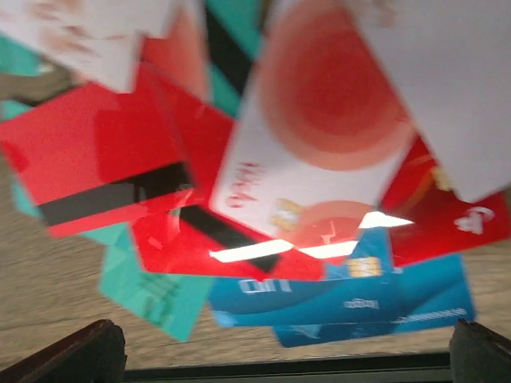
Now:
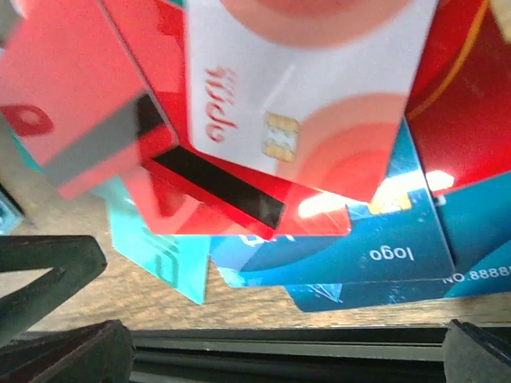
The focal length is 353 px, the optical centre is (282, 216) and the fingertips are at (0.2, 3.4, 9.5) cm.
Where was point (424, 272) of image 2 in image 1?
[382, 316]
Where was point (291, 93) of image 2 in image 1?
[300, 188]
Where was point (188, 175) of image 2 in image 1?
[203, 228]
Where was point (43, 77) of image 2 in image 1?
[75, 138]
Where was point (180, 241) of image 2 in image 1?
[178, 285]
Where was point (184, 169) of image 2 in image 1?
[200, 224]
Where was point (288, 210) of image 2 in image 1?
[284, 265]
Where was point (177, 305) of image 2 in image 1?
[155, 345]
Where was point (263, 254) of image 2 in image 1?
[258, 300]
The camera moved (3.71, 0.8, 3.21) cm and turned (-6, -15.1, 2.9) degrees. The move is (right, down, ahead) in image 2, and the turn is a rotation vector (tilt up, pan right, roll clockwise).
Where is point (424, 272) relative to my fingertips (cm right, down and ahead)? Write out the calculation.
In image 1: (382, 316)
Lens distortion: small
Without the rotation = (382, 316) rotated by (6, 15.1, -2.9) degrees = (494, 278)
Shift in x = 494 - 424 = 70 px
Pixels from centre = 494 - 282 = 212 px
Depth = (focal length * move right - pixels from centre * move ahead) / shift = (353 * 3.71 - 212 * 3.21) / 70 = (1309.63 - 680.52) / 70 = 629.11 / 70 = 9.0 cm
Right of the camera = (x - centre x) * depth / focal length = (424 - 282) * 9.0 / 353 = 3.6 cm
Down from the camera = (y - centre y) * depth / focal length = (272 - 216) * 9.0 / 353 = 1.4 cm
From the fingertips = (right, down, depth) - fingertips = (3.6, 1.4, 9.0) - (0.2, 3.4, 9.5) = (3.4, -2.0, -0.5) cm
Between the fingers? no
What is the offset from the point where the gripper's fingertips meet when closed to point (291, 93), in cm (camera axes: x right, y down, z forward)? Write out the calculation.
In image 1: (300, 188)
Lens distortion: small
Without the rotation = (300, 188) rotated by (6, 15.1, -2.9) degrees = (395, 144)
Shift in x = 395 - 291 = 104 px
Pixels from centre = 395 - 282 = 113 px
Depth = (focal length * move right - pixels from centre * move ahead) / shift = (353 * 3.71 - 113 * 3.21) / 104 = (1309.63 - 362.73) / 104 = 946.9 / 104 = 9.1 cm
Right of the camera = (x - centre x) * depth / focal length = (291 - 282) * 9.1 / 353 = 0.2 cm
Down from the camera = (y - centre y) * depth / focal length = (93 - 216) * 9.1 / 353 = -3.2 cm
From the fingertips = (right, down, depth) - fingertips = (0.2, -3.2, 9.1) - (0.2, 3.4, 9.5) = (0.0, -6.6, -0.4) cm
Between the fingers? no
